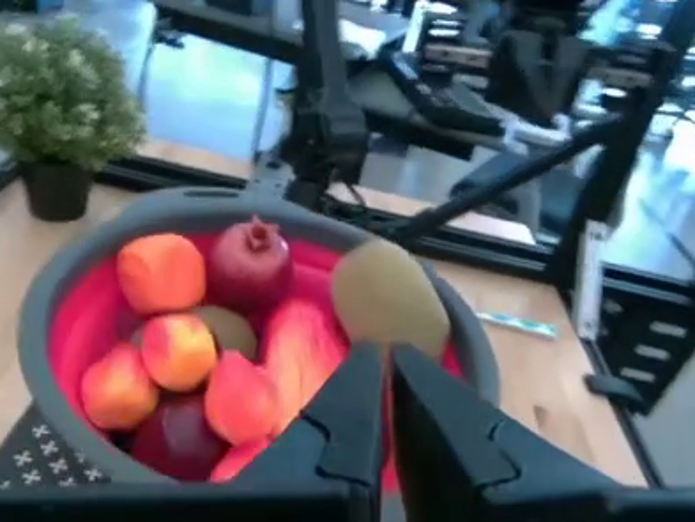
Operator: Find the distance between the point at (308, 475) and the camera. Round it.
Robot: 6cm.
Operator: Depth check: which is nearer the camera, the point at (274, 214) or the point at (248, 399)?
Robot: The point at (248, 399).
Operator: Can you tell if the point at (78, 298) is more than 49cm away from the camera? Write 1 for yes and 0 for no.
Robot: 0
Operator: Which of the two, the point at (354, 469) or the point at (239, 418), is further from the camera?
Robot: The point at (239, 418).
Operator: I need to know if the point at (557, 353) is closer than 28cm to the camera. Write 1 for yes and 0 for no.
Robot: 0
